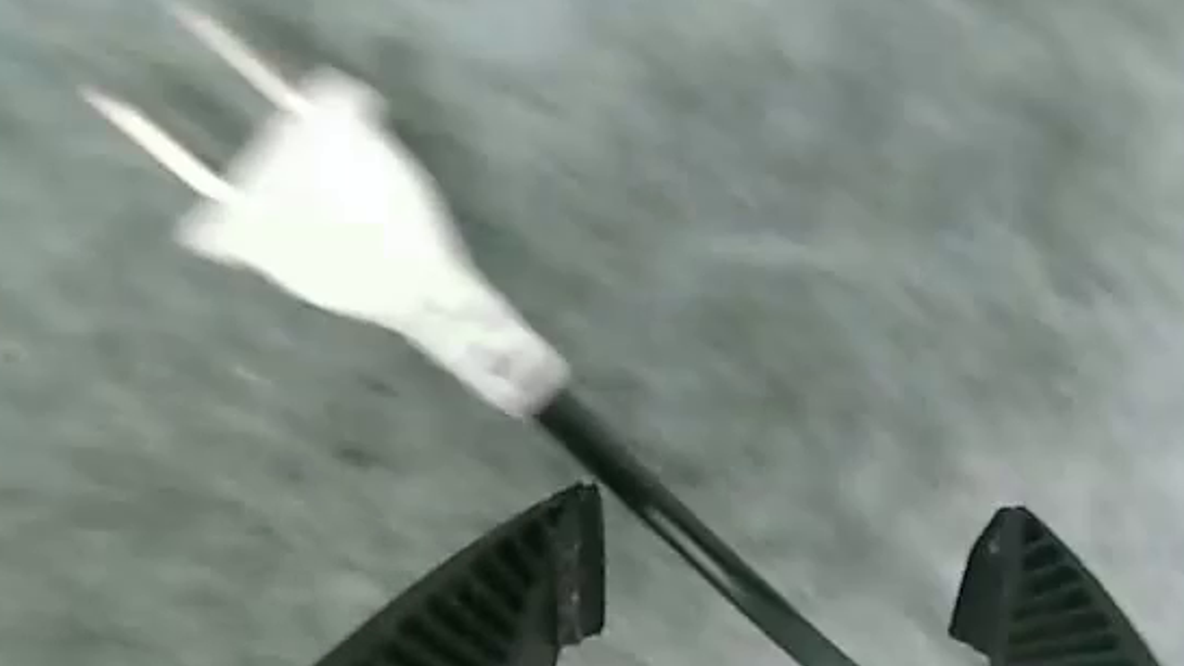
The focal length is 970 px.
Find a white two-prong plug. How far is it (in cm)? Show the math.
Location: (326, 209)
Endpoints: (295, 294), (381, 126)
Size in pixels = sqrt((381 - 295)^2 + (294 - 126)^2) = 189 px
Actual size: about 2.3 cm
Depth = focal length * actual size / size in pixels = 970 * 2.3 / 189 = 11.8 cm
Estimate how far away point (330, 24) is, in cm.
11.4
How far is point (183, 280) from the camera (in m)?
0.118
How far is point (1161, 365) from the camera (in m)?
0.162
